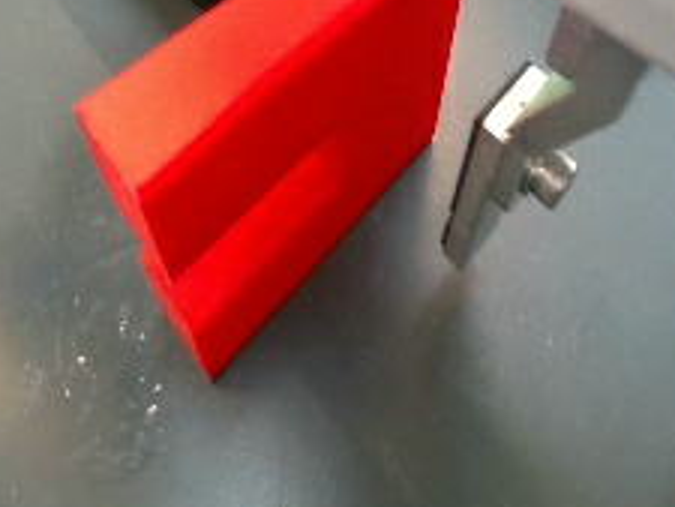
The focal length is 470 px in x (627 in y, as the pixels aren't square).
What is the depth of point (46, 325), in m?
0.138
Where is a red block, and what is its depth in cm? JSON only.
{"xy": [238, 151], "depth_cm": 9.5}
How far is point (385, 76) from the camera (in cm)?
12.5
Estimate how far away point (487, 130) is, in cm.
10.7
